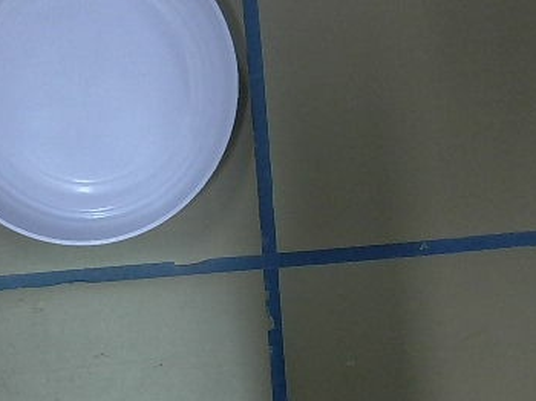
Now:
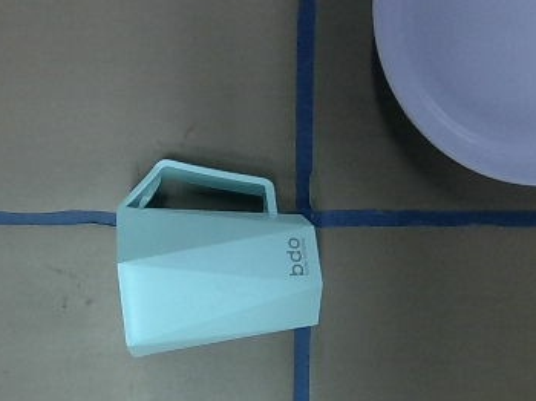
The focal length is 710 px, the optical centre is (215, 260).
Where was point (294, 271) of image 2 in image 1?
out of view
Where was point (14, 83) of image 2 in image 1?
out of view
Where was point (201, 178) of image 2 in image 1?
out of view
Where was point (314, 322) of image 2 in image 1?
out of view
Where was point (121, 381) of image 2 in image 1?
out of view
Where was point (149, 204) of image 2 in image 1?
out of view
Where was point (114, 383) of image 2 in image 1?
out of view
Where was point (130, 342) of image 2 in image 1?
out of view
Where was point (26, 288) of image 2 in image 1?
out of view
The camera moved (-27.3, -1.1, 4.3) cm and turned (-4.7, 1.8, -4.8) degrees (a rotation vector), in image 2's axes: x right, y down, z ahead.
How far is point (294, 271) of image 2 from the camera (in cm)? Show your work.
In image 1: out of view, so can't triangulate
Depth by eye ≈ 37.2 cm
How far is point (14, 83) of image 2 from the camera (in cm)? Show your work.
In image 1: out of view, so can't triangulate
Depth by eye ≈ 41.8 cm
